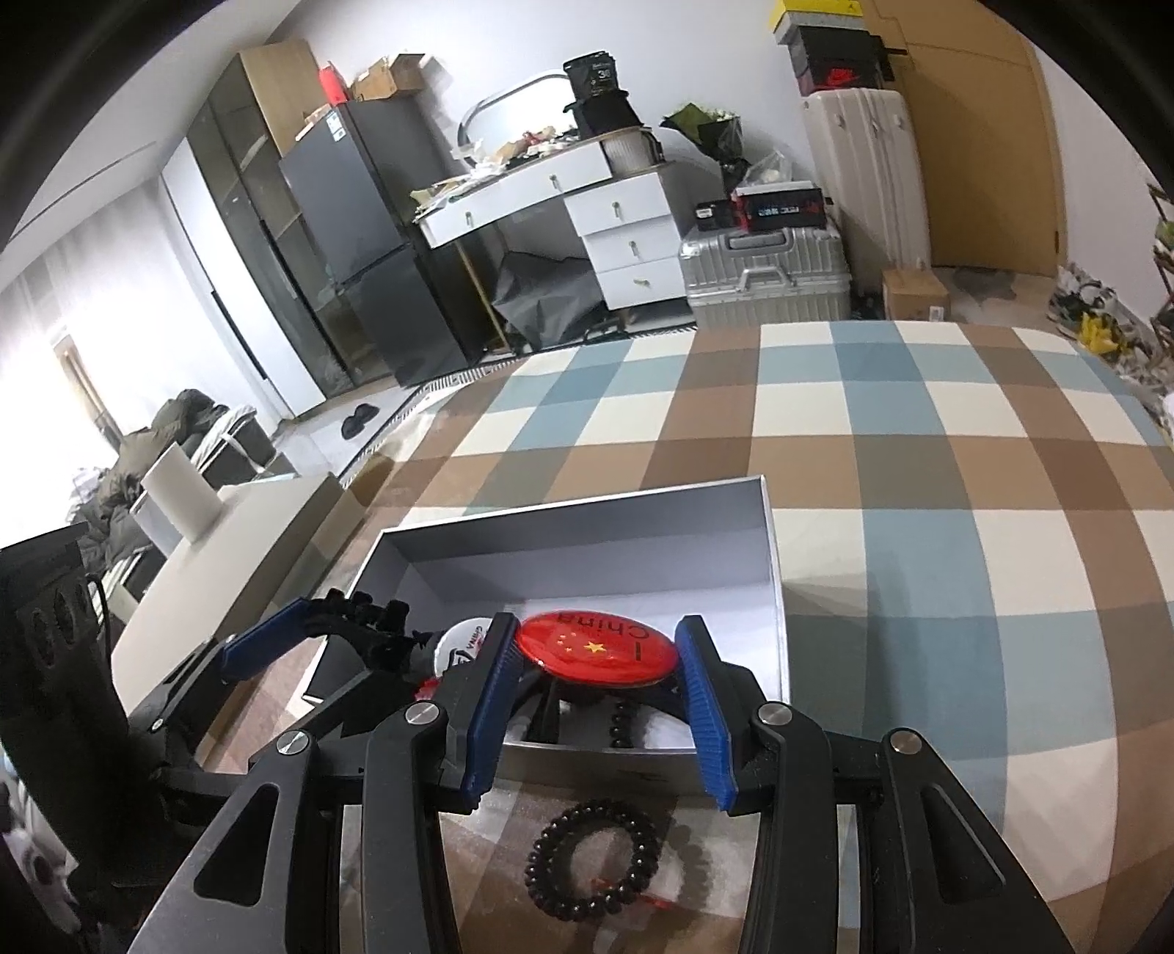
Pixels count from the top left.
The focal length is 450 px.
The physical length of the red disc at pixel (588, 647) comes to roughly 4.0cm.
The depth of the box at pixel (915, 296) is 86.1cm.
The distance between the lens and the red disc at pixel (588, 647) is 10.6cm.
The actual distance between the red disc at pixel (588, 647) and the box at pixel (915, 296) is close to 125.6cm.
